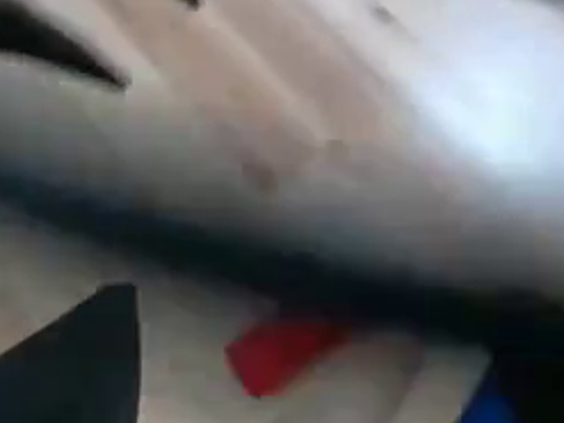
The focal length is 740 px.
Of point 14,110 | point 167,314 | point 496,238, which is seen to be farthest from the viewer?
point 14,110

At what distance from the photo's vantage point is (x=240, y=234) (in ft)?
1.210

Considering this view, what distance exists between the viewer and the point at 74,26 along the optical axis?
1.345ft

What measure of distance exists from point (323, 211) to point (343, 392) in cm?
8.5

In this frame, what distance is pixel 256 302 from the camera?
1.187 ft

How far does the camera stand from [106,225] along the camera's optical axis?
0.388 m

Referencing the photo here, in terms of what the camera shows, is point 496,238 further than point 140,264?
No

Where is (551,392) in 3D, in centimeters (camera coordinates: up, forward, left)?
(-2.2, 9.1, -3.2)

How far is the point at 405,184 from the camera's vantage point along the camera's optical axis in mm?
352

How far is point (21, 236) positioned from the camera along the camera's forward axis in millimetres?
399

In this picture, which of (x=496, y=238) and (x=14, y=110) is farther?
(x=14, y=110)

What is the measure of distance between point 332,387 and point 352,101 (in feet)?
0.449

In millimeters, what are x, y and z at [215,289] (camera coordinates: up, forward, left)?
(-38, 368, 33)

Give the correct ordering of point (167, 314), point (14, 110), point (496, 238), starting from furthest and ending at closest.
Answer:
point (14, 110), point (167, 314), point (496, 238)

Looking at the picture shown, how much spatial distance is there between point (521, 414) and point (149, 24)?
0.339 m

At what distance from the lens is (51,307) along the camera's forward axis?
0.389m

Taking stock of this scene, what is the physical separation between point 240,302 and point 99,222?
0.089m

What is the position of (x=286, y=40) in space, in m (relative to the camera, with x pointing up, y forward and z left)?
(0.088, 0.378, -0.002)

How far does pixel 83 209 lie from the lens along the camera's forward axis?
1.288 ft

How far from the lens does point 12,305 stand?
0.395m

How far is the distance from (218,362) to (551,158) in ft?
0.598

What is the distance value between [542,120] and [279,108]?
124mm
